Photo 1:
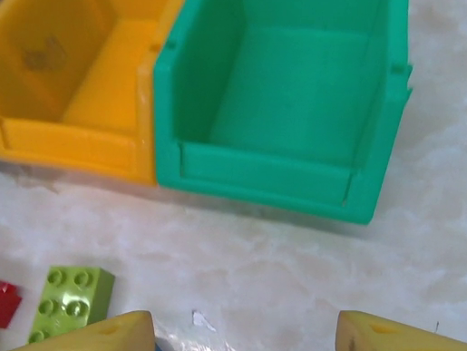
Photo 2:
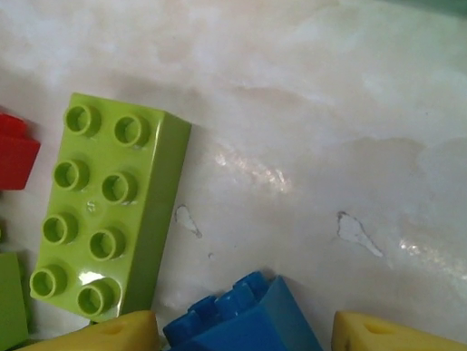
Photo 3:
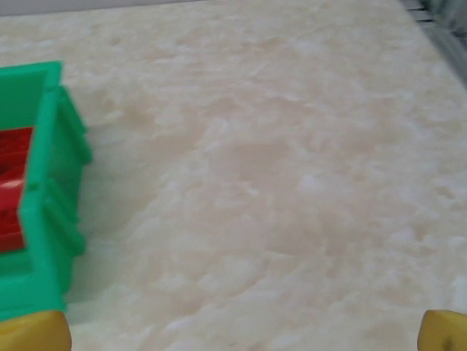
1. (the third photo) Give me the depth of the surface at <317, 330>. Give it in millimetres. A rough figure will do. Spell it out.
two hundred twenty millimetres
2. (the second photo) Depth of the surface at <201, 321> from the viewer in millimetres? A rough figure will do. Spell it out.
one hundred one millimetres
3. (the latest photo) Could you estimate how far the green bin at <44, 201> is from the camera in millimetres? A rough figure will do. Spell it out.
two hundred six millimetres
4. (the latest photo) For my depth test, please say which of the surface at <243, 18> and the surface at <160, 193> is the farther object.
the surface at <243, 18>
